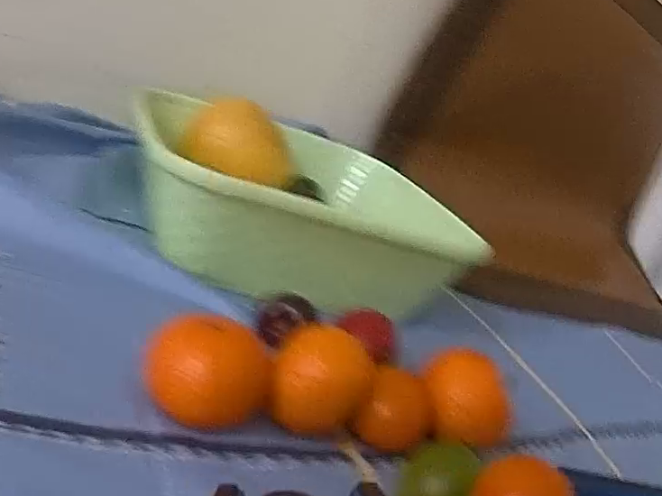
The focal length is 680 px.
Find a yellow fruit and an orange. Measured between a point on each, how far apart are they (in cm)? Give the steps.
Yellow fruit: pixel (233, 138), depth ≈ 35.4 cm
Orange: pixel (207, 370), depth ≈ 19.9 cm
Gap in the image plane ≈ 12.1 cm
Depth gap = 35.4 - 19.9 = 15.5 cm
Straight-line distance = √(gap in the image plane² + depth gap²) = √(12.1² + 15.5²) = 19.7 cm
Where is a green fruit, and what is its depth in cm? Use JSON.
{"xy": [437, 475], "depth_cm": 20.6}
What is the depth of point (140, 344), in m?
0.24
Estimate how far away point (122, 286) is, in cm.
26.3
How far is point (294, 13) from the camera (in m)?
0.41
